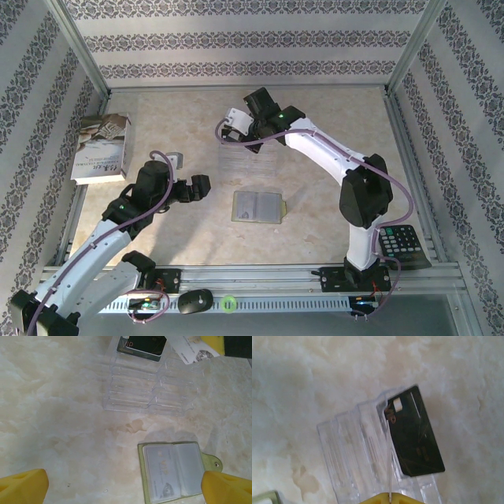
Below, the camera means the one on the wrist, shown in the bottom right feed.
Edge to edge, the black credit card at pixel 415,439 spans 42 millimetres.
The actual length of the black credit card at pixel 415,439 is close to 84 millimetres.
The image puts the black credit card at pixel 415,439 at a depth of 170 millimetres.
